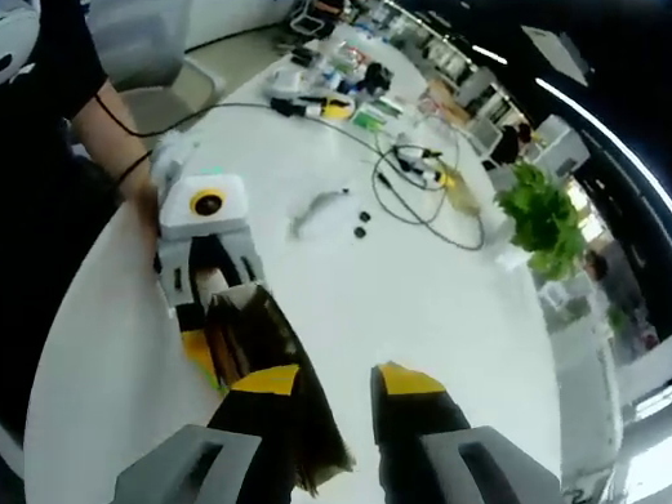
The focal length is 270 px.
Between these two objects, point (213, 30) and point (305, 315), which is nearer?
point (305, 315)

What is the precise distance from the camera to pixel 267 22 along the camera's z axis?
11.259 feet

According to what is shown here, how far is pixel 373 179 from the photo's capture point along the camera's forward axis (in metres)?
0.599

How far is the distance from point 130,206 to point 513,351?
840 mm

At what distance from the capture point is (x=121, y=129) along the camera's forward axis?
25.2 cm

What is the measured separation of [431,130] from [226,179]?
1168 mm

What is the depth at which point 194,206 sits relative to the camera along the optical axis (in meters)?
0.186

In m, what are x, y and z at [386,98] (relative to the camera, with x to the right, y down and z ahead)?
(0.129, -0.390, 0.612)

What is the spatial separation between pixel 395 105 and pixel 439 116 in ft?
2.175

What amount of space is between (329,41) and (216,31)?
9.635ft

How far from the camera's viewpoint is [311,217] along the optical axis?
0.409m

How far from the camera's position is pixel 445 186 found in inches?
30.88

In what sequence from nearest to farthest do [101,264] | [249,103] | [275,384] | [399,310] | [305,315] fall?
1. [275,384]
2. [101,264]
3. [305,315]
4. [399,310]
5. [249,103]

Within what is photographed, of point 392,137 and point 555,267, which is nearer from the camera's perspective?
point 555,267

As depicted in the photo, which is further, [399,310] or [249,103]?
[249,103]

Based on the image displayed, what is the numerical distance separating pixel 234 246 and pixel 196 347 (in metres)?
0.096

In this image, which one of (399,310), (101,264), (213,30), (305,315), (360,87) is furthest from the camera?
(213,30)

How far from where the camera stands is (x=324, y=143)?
580 mm

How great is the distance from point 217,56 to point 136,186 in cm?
310.6

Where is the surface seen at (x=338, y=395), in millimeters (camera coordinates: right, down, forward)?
(3, 176, 304)

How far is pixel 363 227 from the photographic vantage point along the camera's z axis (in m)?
0.492

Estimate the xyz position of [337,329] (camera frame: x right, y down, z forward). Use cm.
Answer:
(0.2, 10.3, 35.4)

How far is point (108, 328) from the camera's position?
20.1cm
